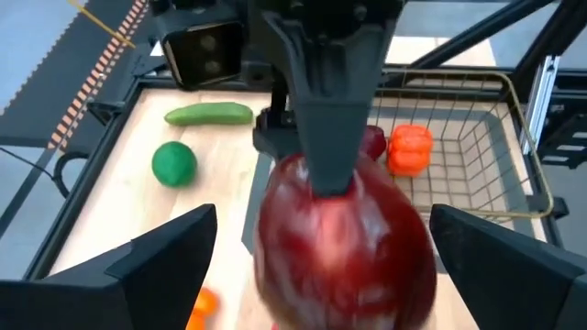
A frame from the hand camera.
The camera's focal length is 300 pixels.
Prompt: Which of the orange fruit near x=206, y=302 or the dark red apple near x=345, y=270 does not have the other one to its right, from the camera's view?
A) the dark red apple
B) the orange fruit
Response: A

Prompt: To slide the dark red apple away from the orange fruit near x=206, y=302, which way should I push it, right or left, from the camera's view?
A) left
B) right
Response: B

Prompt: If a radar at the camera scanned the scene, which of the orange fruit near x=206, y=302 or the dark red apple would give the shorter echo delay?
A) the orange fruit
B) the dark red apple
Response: B

